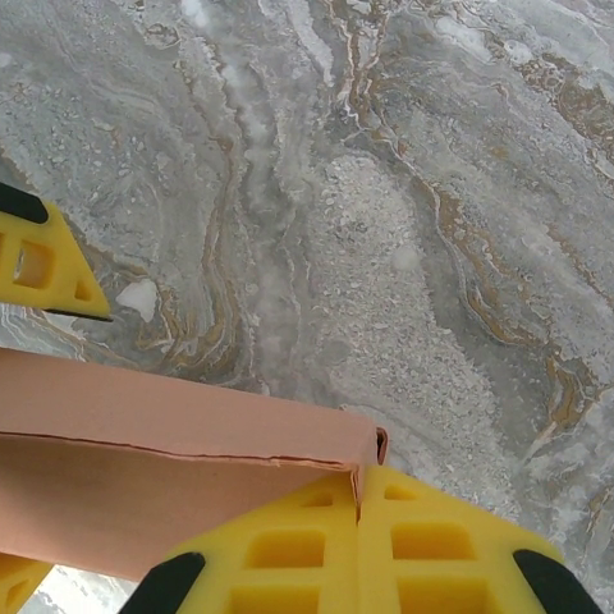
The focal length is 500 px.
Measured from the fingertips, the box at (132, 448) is 4.1cm away.
